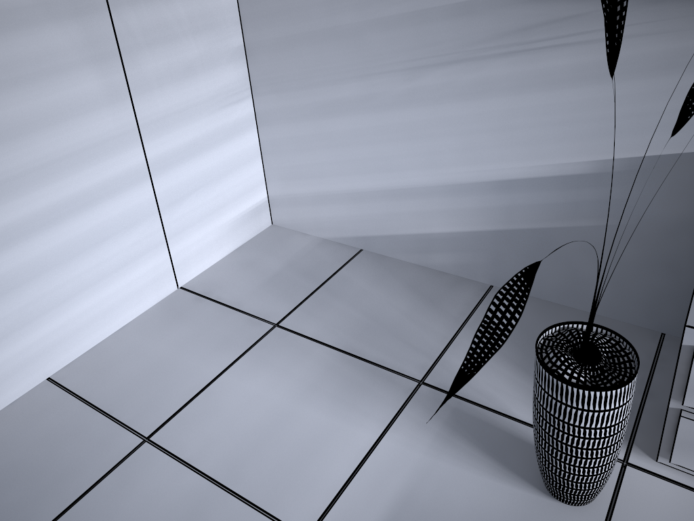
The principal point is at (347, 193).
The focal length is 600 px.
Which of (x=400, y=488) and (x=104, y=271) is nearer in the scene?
(x=400, y=488)

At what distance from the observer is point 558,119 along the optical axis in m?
1.91

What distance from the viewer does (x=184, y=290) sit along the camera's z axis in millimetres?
2473

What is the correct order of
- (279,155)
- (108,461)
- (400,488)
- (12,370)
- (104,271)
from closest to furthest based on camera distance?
1. (400,488)
2. (108,461)
3. (12,370)
4. (104,271)
5. (279,155)

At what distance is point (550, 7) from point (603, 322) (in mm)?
1088

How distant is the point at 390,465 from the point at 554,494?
0.42m

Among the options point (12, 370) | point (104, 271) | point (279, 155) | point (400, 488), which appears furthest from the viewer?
point (279, 155)

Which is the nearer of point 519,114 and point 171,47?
point 519,114

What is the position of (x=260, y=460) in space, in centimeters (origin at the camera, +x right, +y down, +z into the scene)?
(-24, 75, 168)

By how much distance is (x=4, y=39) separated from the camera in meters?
1.74

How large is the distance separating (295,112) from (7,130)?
110 centimetres

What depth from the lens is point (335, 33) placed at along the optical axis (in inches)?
89.0

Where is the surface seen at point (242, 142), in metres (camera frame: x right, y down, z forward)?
(-0.46, -0.23, 2.65)

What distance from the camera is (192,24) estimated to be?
230cm

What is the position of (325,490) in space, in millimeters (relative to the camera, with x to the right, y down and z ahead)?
(-56, 783, 1577)

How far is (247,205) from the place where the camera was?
2.75m

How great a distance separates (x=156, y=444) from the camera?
5.78 ft

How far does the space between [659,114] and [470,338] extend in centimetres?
94

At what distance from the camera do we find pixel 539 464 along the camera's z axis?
1471 millimetres

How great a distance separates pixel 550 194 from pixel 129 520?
1.59 metres

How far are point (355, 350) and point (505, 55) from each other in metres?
1.11

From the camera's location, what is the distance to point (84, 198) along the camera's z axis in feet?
6.72

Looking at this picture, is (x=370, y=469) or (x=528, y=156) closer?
(x=370, y=469)
